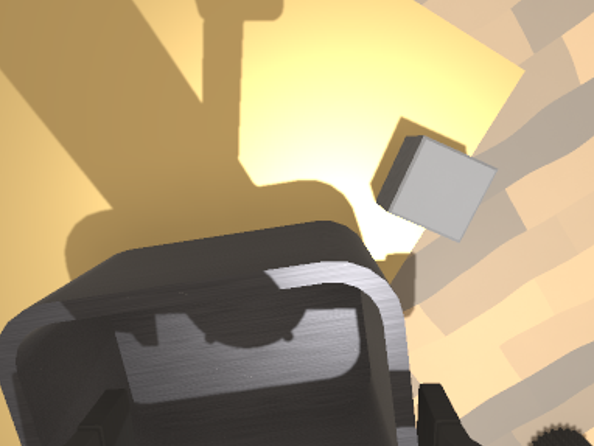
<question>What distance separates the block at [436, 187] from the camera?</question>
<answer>~16.3 cm.</answer>
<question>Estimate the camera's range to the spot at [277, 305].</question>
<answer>~20.0 cm.</answer>
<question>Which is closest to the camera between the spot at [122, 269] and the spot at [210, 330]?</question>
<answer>The spot at [122, 269].</answer>
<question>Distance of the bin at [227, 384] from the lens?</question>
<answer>~20.8 cm.</answer>
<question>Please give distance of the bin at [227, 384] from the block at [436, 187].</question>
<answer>~13.3 cm.</answer>
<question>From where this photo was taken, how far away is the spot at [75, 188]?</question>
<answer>~19.5 cm.</answer>
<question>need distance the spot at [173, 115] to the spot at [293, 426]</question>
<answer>~14.9 cm.</answer>
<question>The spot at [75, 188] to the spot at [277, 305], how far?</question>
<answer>~10.3 cm.</answer>
